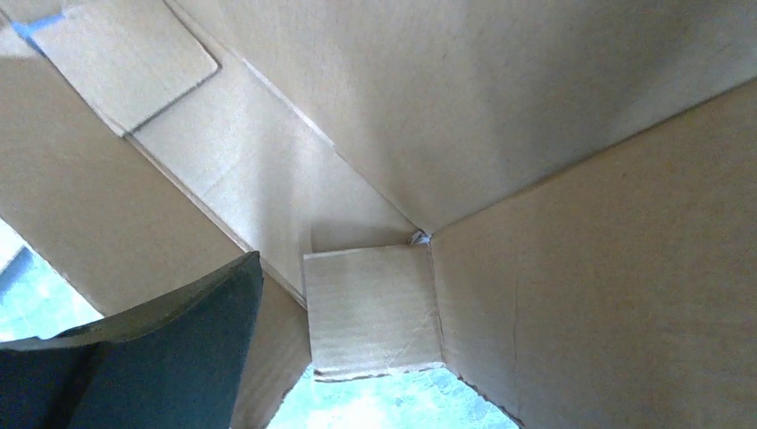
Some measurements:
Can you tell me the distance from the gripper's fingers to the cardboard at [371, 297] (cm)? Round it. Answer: About 5 centimetres.
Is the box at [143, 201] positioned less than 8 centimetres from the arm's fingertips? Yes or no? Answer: no
